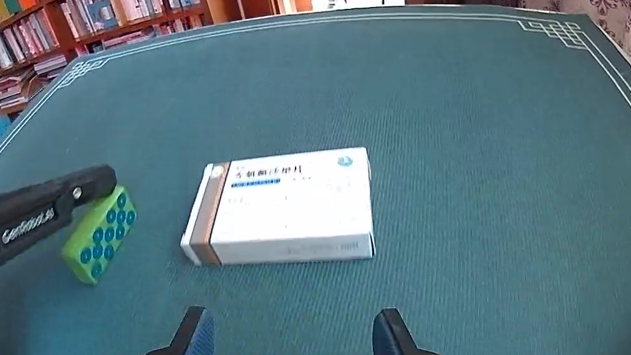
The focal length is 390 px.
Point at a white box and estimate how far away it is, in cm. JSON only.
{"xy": [298, 206], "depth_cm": 20.4}
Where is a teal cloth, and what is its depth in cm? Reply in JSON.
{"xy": [531, 211], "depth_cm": 19.3}
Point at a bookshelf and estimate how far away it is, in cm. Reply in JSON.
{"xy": [34, 11], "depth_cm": 137.1}
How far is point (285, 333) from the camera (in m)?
0.180
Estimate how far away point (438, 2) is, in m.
0.687
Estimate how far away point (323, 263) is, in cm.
20.2
